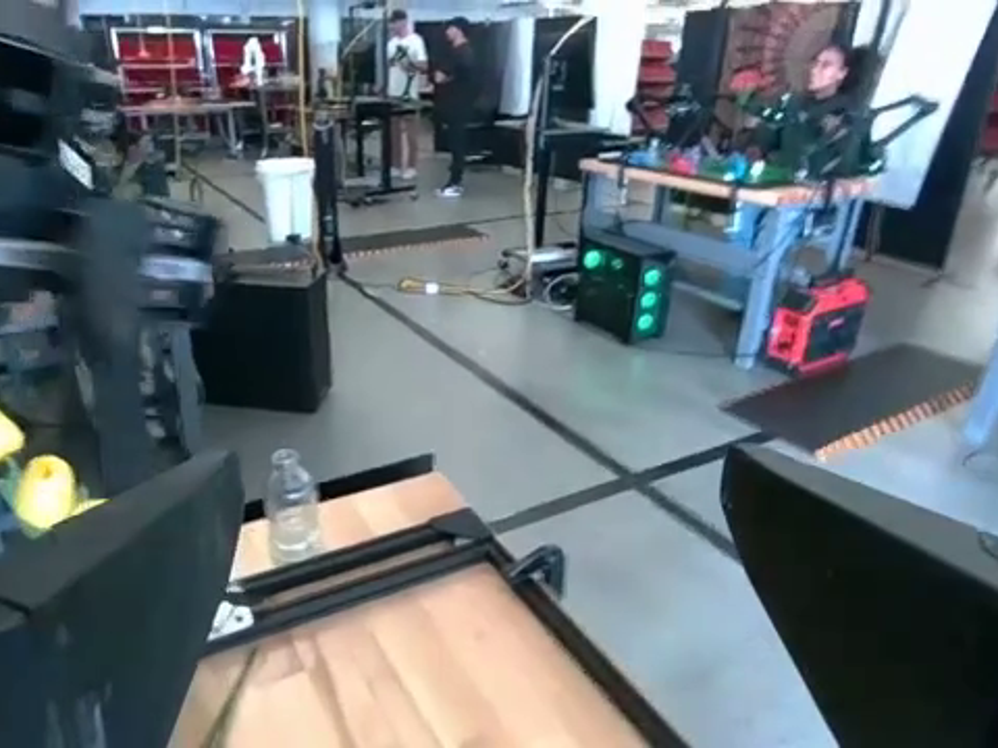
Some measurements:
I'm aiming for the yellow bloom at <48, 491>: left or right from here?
left
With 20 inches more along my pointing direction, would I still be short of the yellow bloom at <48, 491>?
no
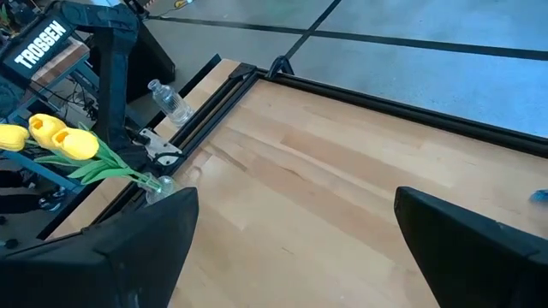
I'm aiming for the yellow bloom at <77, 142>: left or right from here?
left
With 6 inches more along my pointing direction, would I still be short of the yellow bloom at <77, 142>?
yes
